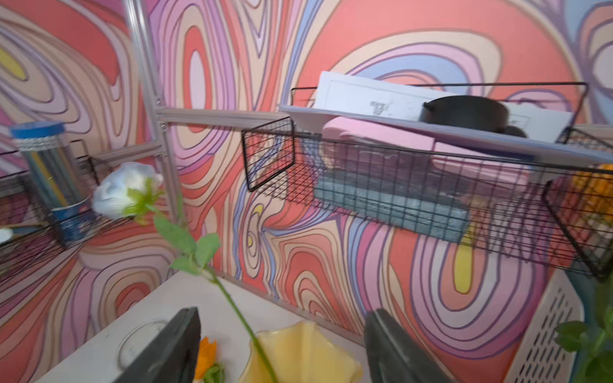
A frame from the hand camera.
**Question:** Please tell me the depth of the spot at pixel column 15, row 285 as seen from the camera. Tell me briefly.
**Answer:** I'd say 44.3 cm.

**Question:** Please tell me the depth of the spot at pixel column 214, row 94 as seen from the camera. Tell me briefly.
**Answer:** About 56.2 cm from the camera.

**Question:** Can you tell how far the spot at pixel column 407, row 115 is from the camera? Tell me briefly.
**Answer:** Estimated at 35.6 cm.

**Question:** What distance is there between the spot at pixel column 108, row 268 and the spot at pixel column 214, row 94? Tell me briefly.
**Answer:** They're about 51.5 cm apart.

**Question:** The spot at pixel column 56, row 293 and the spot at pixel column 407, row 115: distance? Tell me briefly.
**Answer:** Estimated: 80.5 cm.

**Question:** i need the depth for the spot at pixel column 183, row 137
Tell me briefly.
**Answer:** It's about 65.3 cm away.

